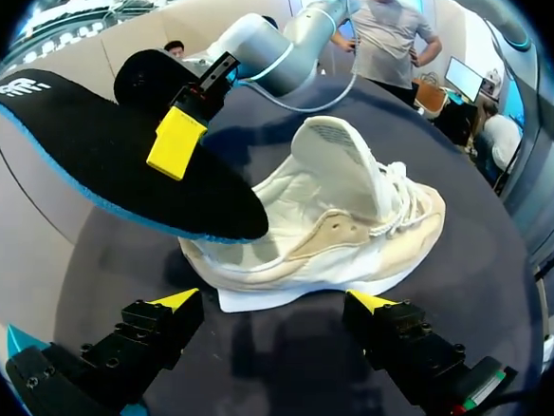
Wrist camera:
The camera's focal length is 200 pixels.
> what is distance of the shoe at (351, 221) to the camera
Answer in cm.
12.0 centimeters
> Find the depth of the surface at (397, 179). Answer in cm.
15.9 centimeters
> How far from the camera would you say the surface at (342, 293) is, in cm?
18.9 centimeters
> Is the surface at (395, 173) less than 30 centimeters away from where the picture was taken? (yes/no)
yes
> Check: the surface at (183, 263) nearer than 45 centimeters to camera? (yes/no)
yes
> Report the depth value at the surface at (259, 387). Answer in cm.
13.5 centimeters
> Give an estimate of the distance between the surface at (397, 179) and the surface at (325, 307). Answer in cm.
14.4 centimeters
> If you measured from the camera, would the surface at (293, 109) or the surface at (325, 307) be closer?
the surface at (325, 307)
